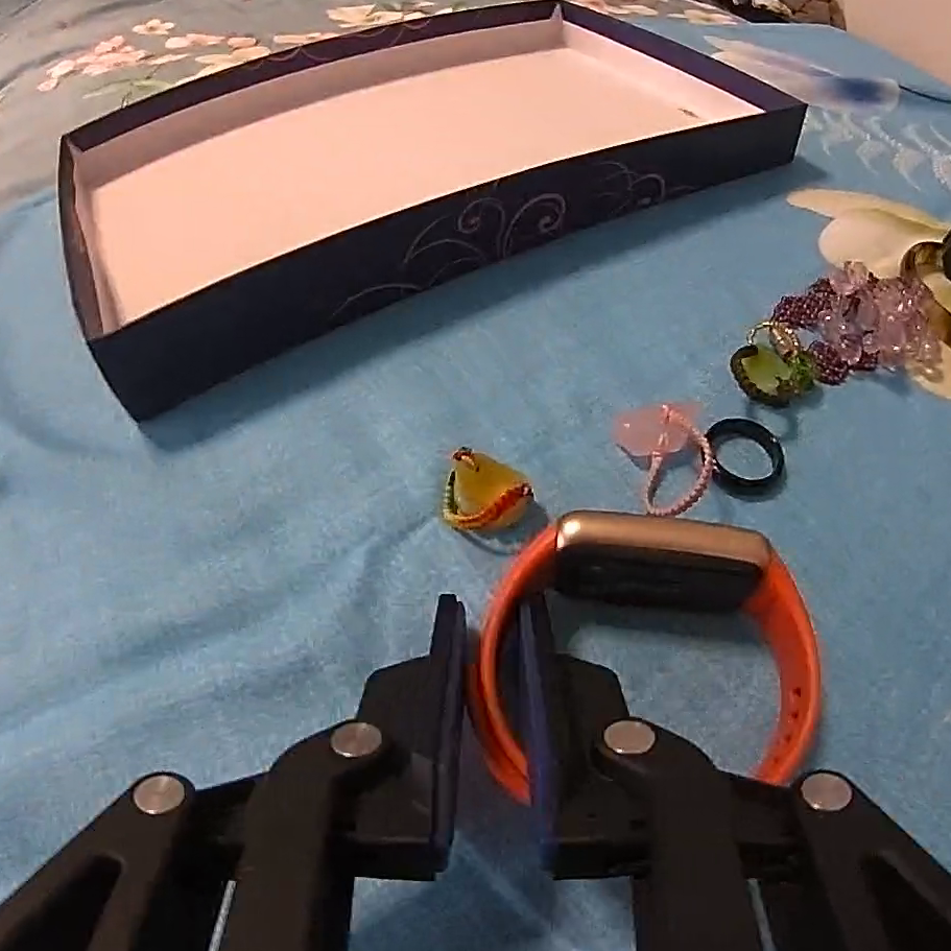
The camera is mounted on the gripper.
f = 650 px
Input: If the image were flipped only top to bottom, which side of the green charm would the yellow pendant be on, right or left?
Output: left
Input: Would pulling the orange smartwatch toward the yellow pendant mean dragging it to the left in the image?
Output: yes
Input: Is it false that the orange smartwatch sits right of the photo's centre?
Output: no
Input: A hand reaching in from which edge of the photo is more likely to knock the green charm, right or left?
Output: right
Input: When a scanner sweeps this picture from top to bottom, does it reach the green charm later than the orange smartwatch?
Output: no
